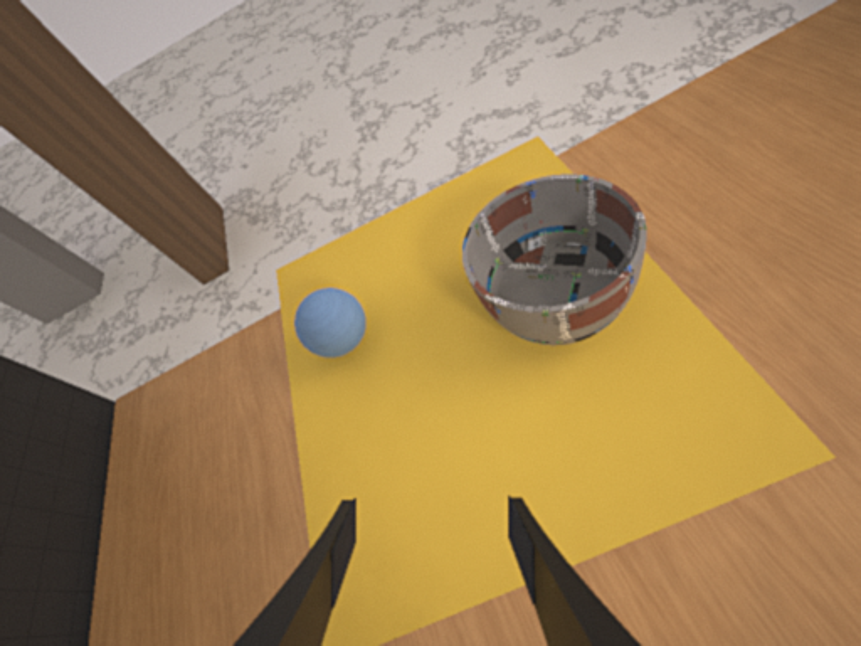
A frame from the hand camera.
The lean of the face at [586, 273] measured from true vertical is 90°.
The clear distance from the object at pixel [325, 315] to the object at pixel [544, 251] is 0.110 m.
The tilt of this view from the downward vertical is 37°.
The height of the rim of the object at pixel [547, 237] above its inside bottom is 0.069 m.
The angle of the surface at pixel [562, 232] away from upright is 19°.
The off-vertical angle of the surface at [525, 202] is 2°.
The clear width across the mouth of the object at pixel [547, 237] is 0.128 m.
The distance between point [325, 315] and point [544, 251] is 0.214 m.
